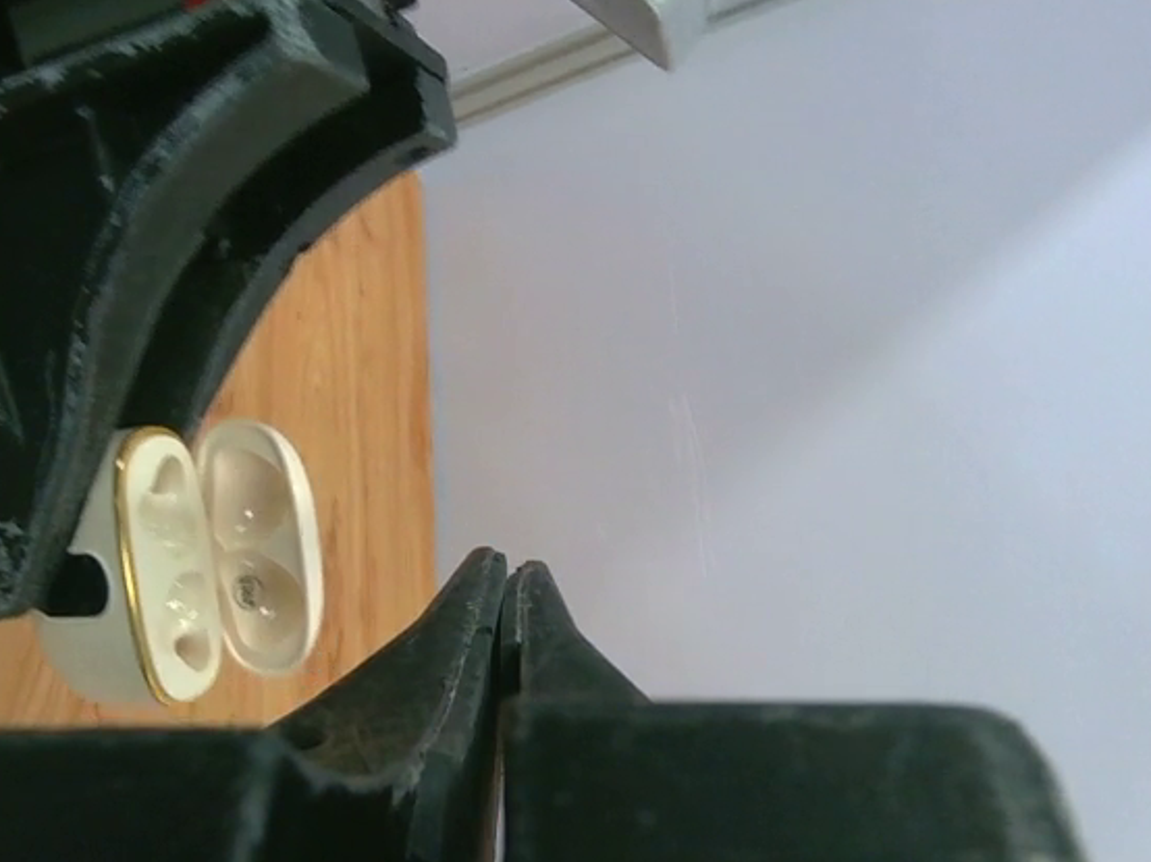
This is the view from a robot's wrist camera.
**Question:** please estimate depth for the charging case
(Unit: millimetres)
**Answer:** 175 mm

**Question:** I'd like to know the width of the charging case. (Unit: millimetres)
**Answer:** 45 mm

